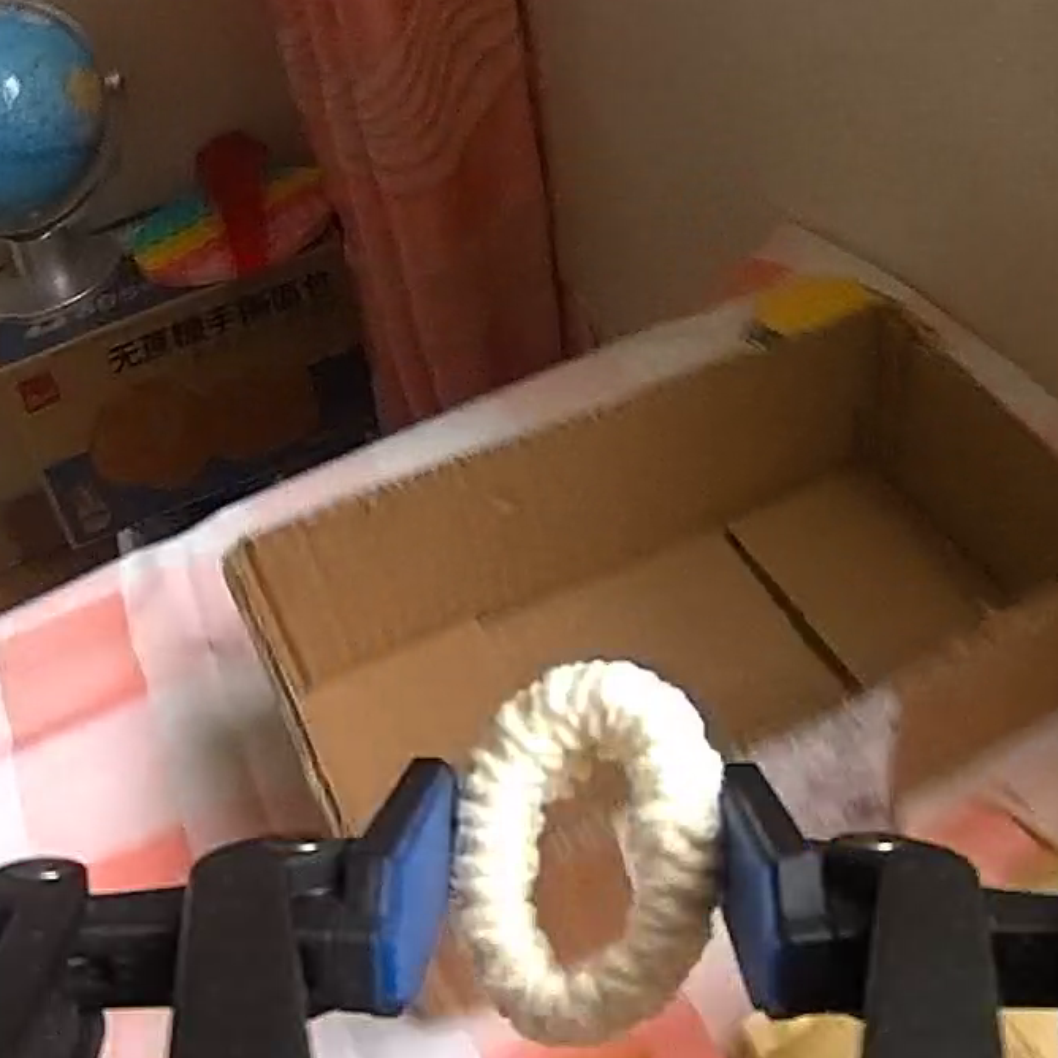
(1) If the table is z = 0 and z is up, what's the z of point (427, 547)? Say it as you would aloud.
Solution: Forty-four millimetres
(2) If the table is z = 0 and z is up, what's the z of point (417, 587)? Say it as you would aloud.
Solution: Thirty-one millimetres
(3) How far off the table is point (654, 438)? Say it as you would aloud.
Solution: Fifty millimetres
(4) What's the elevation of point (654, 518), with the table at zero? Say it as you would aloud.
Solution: Twenty millimetres
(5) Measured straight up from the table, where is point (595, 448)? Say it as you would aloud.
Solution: Fifty-five millimetres
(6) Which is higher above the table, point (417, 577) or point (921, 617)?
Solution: Point (417, 577)
